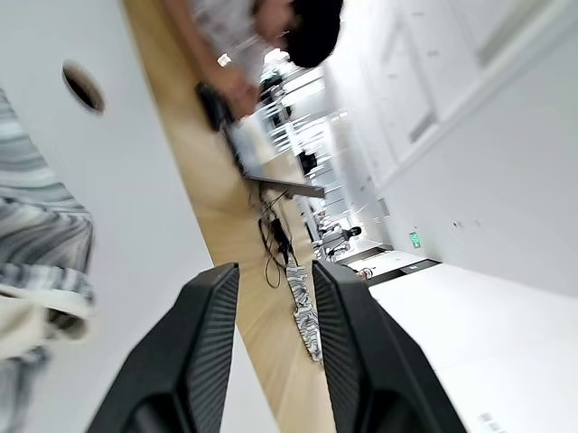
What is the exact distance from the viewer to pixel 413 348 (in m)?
0.060

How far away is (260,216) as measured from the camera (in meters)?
0.681

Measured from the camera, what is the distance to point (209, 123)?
55.7 cm

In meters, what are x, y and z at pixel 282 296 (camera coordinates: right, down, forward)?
(-0.010, 0.138, 0.626)

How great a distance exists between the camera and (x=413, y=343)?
0.061 meters

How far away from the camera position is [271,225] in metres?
0.731

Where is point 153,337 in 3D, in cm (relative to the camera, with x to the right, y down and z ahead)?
(-3.1, 2.3, 6.3)

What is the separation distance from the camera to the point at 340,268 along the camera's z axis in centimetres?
8.7

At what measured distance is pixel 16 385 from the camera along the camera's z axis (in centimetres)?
12.6

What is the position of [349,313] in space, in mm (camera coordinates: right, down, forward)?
(16, 19, 67)

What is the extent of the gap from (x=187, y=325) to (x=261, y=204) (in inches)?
25.90

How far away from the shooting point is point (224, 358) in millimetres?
79

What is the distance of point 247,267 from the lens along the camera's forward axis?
49.4 centimetres

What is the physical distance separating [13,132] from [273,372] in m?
0.421

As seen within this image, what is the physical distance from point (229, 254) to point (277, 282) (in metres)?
0.225
